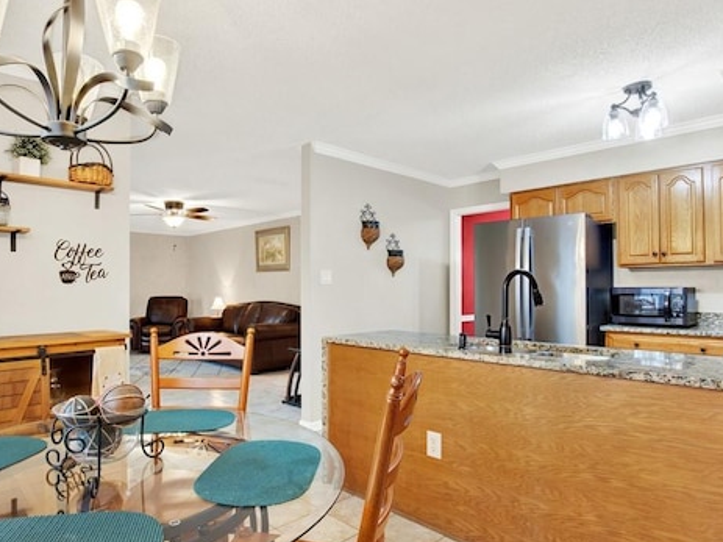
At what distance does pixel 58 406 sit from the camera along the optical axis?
1.09 meters

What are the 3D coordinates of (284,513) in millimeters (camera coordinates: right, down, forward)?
(-190, 590, 1096)

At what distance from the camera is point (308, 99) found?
9.87ft

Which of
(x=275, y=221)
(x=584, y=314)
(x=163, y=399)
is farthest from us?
(x=275, y=221)

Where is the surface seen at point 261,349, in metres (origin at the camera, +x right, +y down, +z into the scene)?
(-1.37, 1.06, 6.12)

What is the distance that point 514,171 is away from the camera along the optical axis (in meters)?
4.56

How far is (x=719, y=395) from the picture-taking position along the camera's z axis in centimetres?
161

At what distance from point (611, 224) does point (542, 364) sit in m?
2.65

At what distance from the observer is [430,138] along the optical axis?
389 centimetres

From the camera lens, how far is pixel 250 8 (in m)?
2.01

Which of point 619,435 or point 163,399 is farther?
point 163,399

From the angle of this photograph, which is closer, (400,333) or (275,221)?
(400,333)

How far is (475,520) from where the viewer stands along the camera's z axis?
7.07ft

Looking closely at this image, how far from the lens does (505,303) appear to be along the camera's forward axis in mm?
2216

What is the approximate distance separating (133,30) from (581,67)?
7.88ft

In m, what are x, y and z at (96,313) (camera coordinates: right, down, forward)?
(-1.63, 0.26, 2.67)

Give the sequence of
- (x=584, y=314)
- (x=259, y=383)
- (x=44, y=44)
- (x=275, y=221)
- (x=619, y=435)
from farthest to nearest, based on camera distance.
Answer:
(x=275, y=221) → (x=259, y=383) → (x=584, y=314) → (x=619, y=435) → (x=44, y=44)

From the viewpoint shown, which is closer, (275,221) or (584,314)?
(584,314)

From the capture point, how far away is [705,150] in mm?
3643

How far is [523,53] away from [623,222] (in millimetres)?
2030

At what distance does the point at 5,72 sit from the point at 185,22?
1176mm

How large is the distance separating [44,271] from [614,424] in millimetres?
2896

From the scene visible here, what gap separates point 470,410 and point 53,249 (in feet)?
8.03
